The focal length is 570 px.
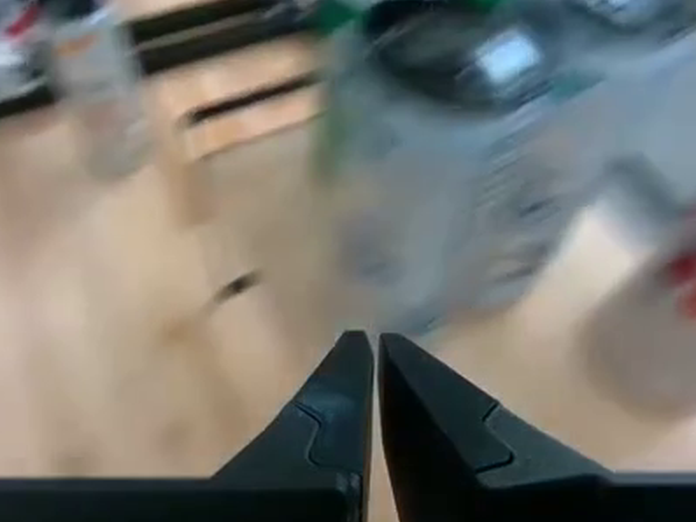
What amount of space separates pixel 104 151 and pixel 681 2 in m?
0.44

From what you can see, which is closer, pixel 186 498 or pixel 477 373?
pixel 186 498

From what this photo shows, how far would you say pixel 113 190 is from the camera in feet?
1.65

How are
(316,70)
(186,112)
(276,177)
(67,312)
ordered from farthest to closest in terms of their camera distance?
(316,70) → (186,112) → (67,312) → (276,177)

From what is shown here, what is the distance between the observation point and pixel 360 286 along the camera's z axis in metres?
0.21

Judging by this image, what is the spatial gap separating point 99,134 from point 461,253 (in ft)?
1.25

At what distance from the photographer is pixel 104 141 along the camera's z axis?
474 mm

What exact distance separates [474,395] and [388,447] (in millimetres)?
23

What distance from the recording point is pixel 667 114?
6.066ft

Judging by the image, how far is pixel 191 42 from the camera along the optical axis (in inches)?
23.58

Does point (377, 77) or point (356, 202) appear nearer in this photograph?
point (377, 77)

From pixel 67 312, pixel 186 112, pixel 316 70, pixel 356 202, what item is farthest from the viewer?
pixel 316 70

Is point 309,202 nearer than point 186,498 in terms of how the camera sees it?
No

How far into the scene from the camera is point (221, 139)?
21.39 inches

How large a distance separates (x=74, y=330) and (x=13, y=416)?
0.07m

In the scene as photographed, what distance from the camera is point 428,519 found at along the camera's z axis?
0.07 metres

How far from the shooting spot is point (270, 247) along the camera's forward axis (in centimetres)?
47.8

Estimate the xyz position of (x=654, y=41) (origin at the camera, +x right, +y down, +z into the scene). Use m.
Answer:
(0.087, -0.062, 0.163)

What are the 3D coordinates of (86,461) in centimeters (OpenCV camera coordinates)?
(-17.5, 13.4, 37.3)

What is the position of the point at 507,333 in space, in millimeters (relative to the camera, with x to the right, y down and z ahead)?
(78, 36, 282)

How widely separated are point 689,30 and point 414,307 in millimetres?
122

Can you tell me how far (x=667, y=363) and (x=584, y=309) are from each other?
63 millimetres

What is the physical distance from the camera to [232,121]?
1.831 ft
